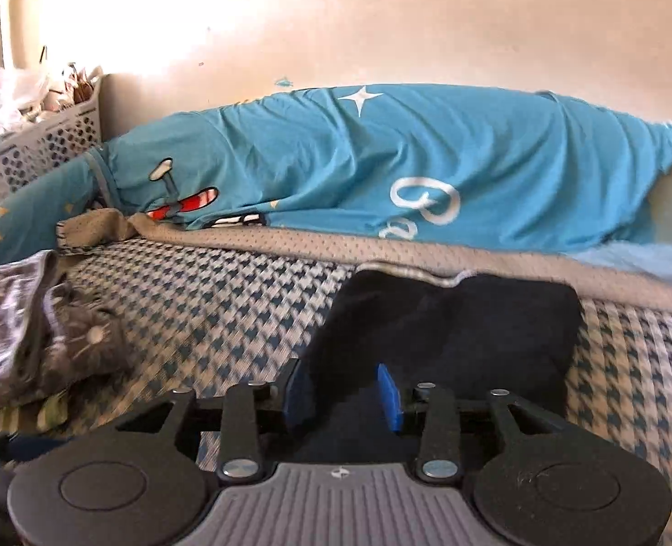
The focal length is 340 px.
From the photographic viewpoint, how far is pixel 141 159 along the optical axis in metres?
0.478

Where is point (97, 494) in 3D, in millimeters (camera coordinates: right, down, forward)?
(-42, 38, 39)

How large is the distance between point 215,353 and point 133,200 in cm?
41.3

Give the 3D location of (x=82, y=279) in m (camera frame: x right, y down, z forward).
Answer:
(-0.376, 0.004, 0.402)

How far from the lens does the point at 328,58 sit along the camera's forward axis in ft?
1.241

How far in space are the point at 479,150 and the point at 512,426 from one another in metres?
0.281

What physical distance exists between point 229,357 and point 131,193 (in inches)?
16.89

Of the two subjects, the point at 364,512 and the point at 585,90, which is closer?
the point at 364,512

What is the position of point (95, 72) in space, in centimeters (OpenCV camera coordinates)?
(-55.0, -47.0, 53.2)

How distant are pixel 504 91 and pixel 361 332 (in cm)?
27.3

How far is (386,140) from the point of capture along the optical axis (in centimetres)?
32.1

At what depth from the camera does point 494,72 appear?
0.304 metres

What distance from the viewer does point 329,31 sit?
14.05 inches

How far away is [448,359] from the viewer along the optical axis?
0.647 ft

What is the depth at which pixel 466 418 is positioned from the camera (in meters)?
0.079

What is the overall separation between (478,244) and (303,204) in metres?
0.190

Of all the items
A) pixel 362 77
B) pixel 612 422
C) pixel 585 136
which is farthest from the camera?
pixel 362 77

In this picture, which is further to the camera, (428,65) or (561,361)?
(428,65)

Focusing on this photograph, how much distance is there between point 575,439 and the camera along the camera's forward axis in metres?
0.055

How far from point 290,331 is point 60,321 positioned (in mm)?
212

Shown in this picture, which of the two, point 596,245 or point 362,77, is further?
point 362,77

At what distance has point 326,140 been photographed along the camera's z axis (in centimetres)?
34.9

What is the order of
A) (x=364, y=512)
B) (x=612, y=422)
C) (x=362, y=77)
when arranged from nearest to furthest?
(x=364, y=512) < (x=612, y=422) < (x=362, y=77)
